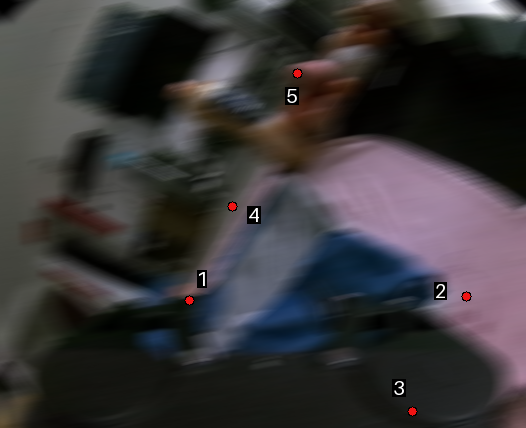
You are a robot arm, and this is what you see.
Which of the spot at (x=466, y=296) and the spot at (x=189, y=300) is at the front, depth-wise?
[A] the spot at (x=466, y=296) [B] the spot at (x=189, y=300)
[B]
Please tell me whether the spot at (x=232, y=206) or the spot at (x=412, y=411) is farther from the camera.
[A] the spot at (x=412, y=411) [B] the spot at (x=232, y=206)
[B]
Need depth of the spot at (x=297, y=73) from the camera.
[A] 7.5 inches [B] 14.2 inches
[B]
